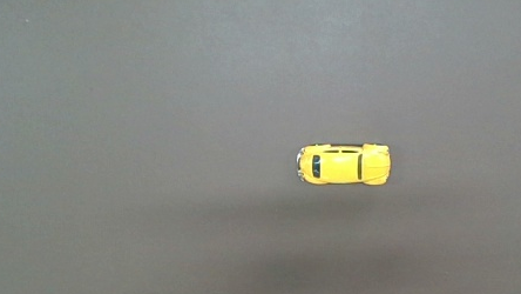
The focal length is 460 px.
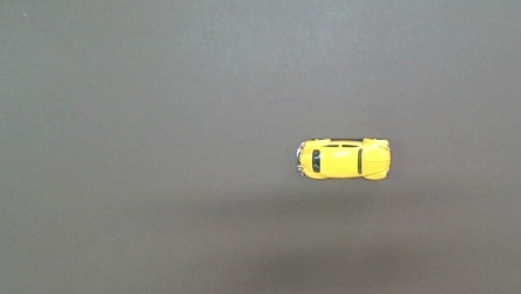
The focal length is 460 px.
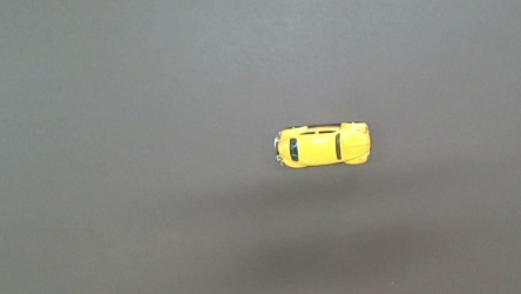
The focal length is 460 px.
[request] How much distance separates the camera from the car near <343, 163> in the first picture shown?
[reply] 0.518 m
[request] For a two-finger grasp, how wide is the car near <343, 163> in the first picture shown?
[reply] 0.043 m
